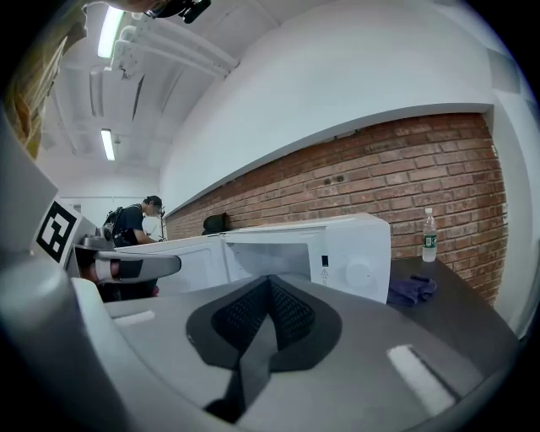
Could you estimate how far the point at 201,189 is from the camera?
1.291 metres

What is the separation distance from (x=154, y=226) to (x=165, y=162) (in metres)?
1.792

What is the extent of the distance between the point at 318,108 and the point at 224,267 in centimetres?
84.9

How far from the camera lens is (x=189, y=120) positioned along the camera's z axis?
1665 millimetres

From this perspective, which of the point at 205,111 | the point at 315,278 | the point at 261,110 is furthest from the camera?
the point at 205,111

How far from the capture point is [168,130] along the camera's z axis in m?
2.007

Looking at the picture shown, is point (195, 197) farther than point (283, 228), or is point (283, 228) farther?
point (195, 197)

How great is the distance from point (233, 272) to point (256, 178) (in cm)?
74.5

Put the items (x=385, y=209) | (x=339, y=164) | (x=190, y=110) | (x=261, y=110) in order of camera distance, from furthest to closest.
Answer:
1. (x=190, y=110)
2. (x=261, y=110)
3. (x=339, y=164)
4. (x=385, y=209)

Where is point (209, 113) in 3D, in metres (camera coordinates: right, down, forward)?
(-0.732, -1.223, 1.210)

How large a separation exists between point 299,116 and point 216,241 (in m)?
0.746

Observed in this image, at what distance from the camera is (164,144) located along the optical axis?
2.402 m

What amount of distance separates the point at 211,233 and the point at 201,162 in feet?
2.662

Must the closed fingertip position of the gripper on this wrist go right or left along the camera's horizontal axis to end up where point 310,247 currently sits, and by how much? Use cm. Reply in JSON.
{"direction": "right", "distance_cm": 8.6}

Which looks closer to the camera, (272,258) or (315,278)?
(315,278)

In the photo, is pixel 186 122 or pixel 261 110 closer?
pixel 261 110

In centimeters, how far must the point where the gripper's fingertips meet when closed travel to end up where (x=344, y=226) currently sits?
15.0

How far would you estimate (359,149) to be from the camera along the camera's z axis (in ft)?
1.796

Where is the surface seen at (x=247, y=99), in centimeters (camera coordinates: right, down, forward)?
(-18.7, -95.0, 82.4)

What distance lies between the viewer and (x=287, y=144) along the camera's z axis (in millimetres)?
654

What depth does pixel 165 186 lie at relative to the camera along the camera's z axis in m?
2.630

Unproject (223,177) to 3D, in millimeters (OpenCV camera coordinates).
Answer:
(-403, -318, 1026)

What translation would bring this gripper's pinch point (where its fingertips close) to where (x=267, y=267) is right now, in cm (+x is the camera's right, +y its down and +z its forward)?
(-0.9, 19.3, 46.9)

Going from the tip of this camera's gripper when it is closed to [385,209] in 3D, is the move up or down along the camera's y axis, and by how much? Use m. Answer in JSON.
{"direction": "up", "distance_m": 0.079}

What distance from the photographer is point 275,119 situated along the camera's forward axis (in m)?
0.686

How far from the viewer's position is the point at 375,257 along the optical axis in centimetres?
15.0

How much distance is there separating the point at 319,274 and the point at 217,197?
4.365ft
